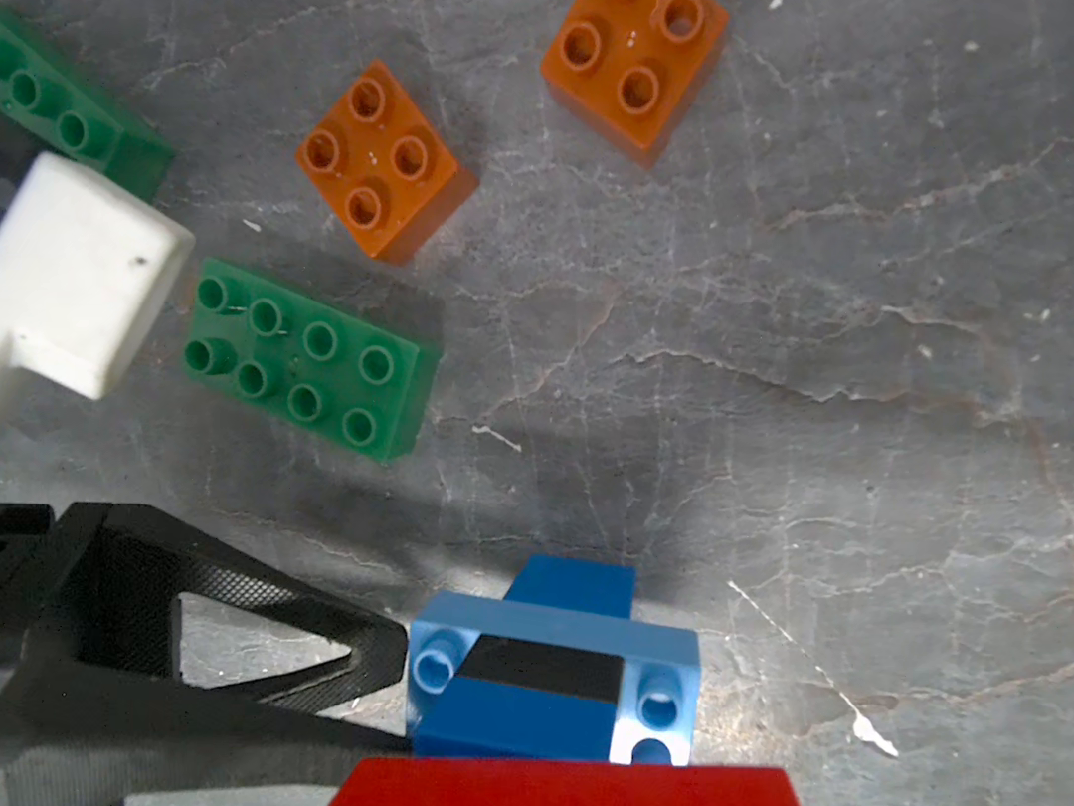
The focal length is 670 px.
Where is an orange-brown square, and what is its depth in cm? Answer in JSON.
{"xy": [627, 63], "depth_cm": 15.3}
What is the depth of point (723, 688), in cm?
19.8
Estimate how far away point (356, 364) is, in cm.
17.8
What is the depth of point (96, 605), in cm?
15.5
